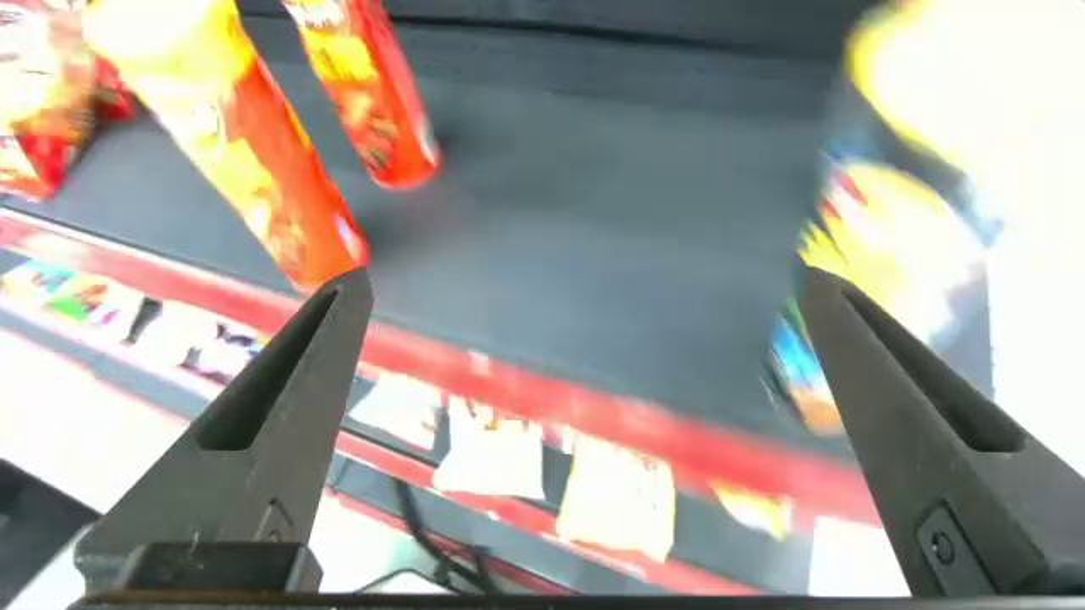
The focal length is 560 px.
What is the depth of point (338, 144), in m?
0.55
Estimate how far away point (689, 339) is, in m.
0.37
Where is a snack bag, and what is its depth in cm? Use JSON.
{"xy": [344, 26], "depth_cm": 37.8}
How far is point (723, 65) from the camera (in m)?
0.50
